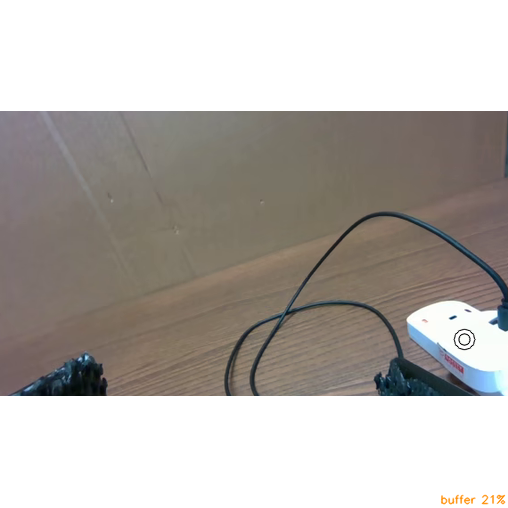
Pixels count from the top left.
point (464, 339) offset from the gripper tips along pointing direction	11.4 centimetres
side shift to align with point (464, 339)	right by 17.3 centimetres
